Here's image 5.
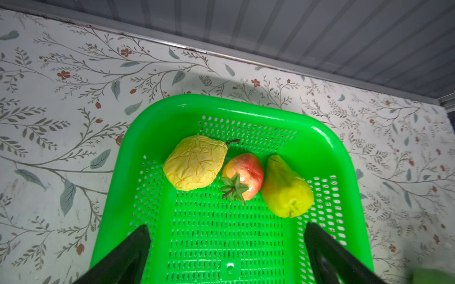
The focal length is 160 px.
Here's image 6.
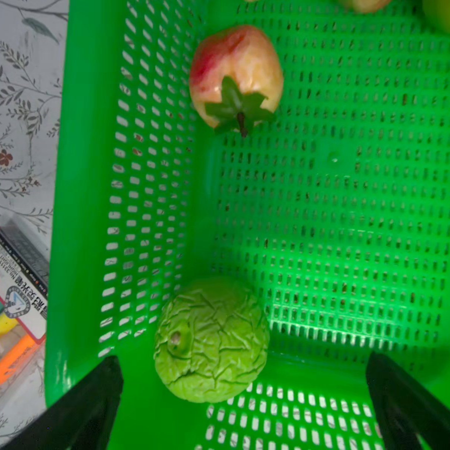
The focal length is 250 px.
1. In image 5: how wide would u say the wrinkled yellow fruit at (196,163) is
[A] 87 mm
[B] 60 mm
B
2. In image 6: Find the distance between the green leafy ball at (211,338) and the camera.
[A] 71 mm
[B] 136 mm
B
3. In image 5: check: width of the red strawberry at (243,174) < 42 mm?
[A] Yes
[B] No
B
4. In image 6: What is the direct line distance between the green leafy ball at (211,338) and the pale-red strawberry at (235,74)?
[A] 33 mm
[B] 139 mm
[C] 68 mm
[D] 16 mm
B
